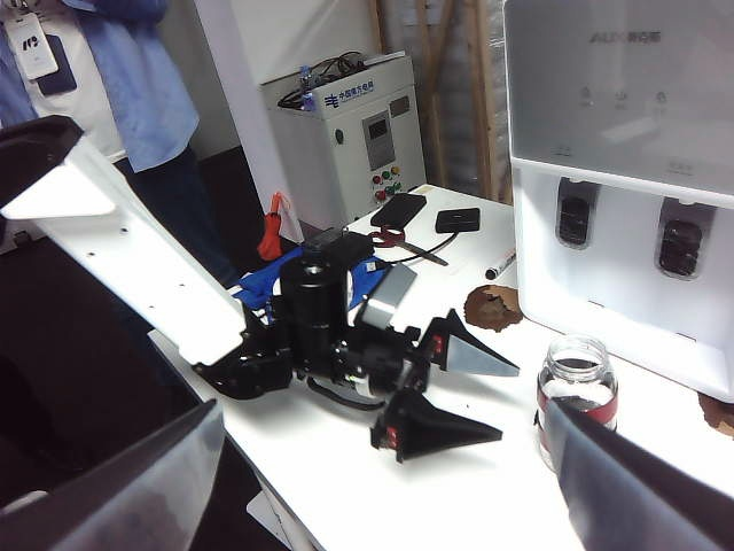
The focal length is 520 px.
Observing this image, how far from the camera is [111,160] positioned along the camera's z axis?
1.141 meters

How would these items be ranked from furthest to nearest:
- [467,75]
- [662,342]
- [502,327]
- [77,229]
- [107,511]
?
[467,75]
[502,327]
[662,342]
[77,229]
[107,511]

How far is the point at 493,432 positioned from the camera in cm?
41.7

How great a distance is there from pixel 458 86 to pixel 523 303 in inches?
70.72

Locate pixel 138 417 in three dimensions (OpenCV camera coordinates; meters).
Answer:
(-0.807, 0.490, 1.798)

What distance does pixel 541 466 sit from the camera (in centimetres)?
49.3

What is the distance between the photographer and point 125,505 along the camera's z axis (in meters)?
0.074

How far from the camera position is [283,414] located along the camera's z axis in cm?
60.5

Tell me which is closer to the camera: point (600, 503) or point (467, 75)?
point (600, 503)

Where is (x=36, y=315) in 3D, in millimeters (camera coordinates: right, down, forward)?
(-1643, 199, 2552)

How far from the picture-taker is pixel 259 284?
2.677 feet

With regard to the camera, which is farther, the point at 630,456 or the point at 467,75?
the point at 467,75

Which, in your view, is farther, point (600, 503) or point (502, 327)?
point (502, 327)

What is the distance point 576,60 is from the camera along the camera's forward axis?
0.440 metres

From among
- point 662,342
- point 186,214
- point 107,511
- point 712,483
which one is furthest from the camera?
point 186,214

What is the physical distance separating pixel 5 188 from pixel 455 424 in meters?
0.379

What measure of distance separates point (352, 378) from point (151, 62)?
0.984 m

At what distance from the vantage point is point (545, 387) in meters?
0.428

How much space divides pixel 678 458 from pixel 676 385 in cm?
9.4

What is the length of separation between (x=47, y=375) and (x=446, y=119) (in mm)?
2010

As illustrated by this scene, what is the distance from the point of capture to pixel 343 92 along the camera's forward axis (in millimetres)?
1935

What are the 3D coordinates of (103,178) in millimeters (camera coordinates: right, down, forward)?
(-220, -78, 428)

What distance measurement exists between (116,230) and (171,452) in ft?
1.283
